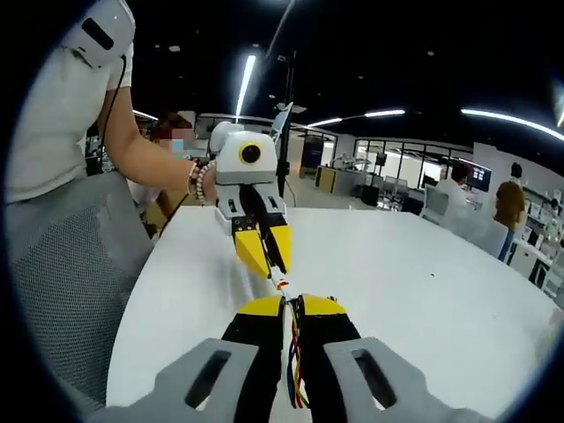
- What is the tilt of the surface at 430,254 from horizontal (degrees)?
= 0
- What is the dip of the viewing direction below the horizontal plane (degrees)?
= 17
